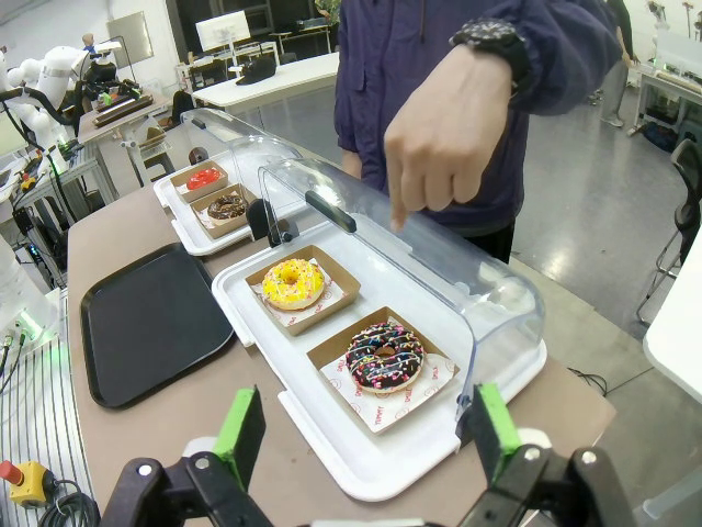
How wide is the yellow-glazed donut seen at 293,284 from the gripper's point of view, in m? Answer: ~0.09 meters
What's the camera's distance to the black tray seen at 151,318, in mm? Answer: ~626 millimeters
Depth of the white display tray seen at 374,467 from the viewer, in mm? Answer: ~374 millimeters
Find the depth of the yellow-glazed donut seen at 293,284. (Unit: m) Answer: ~0.58 meters
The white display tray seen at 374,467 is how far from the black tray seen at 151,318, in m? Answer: ~0.45 meters
